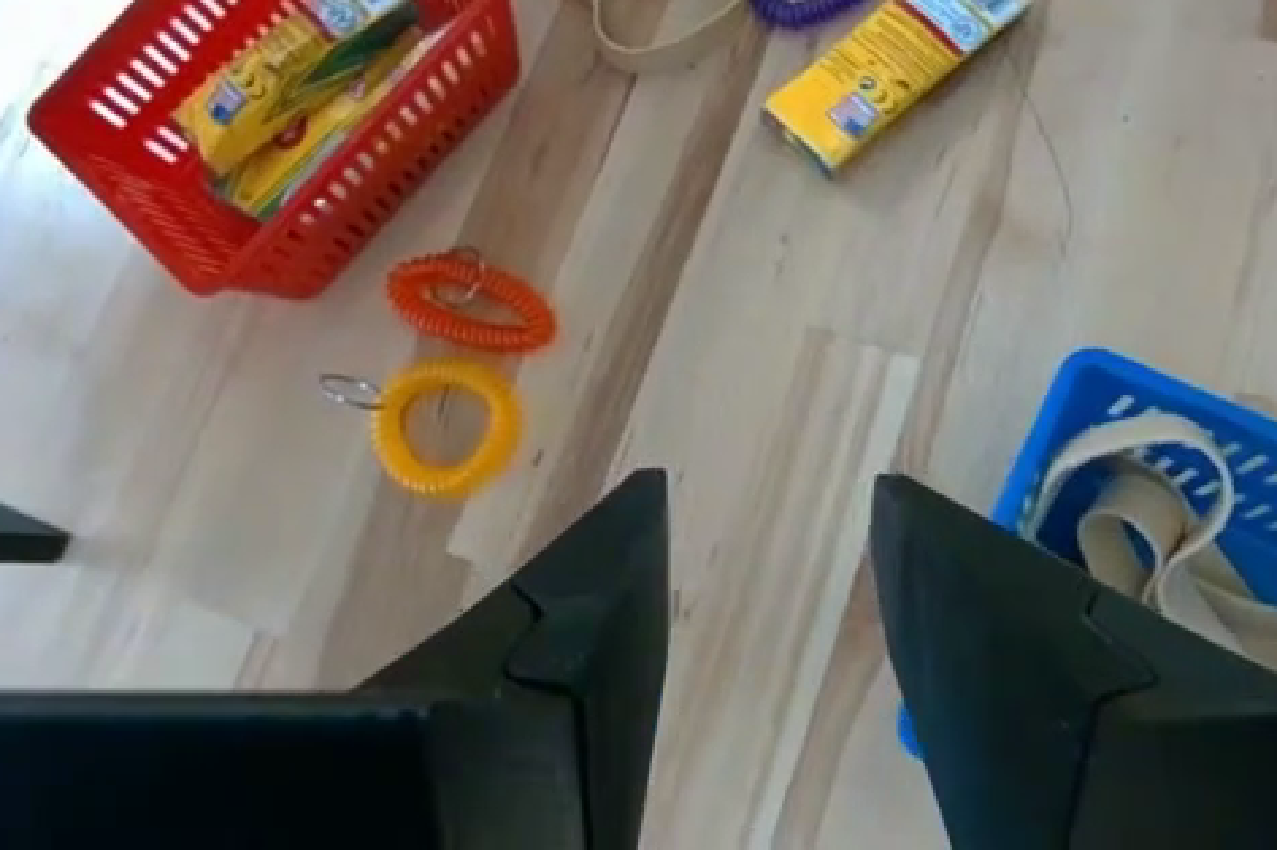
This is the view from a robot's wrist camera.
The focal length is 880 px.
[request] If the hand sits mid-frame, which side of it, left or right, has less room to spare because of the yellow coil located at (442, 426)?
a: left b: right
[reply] a: left
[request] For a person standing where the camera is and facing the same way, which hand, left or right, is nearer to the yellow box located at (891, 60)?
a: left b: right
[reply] b: right
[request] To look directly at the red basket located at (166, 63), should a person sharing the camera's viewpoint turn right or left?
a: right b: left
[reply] b: left
